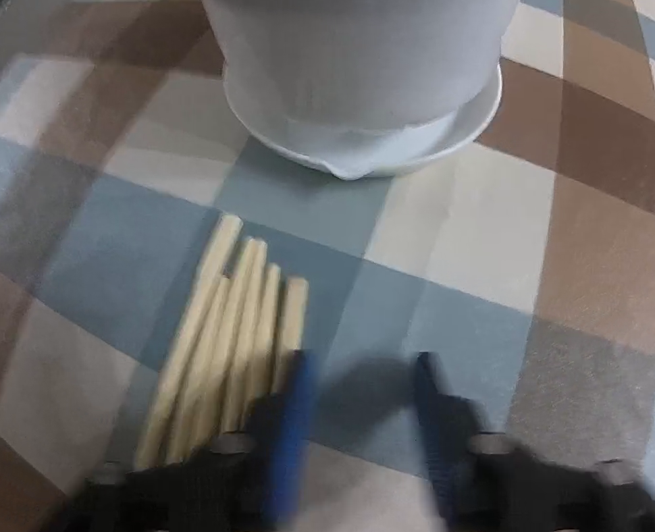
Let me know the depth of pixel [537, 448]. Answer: 11.5cm
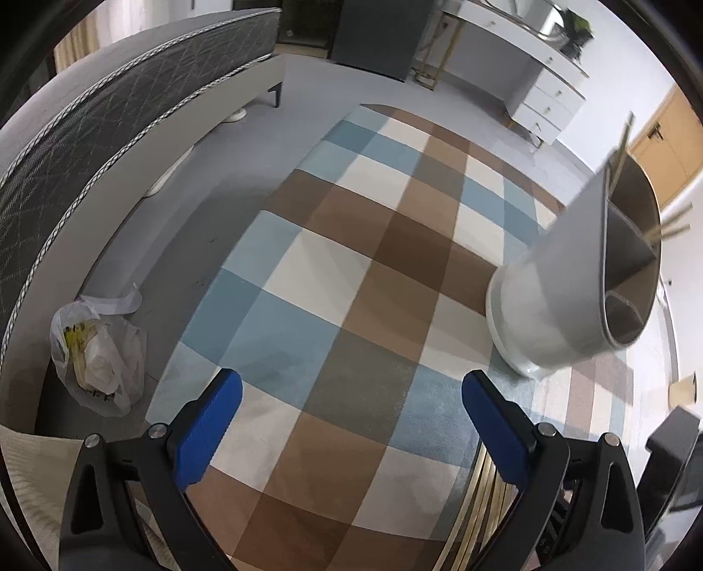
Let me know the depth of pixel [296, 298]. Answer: 19.0cm
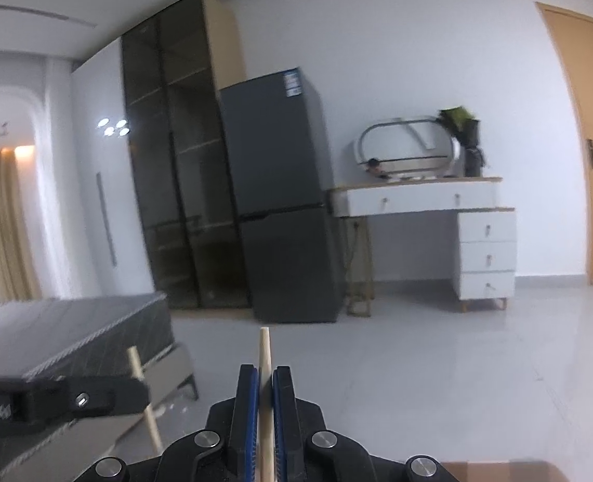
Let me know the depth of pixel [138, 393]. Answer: 12.5cm
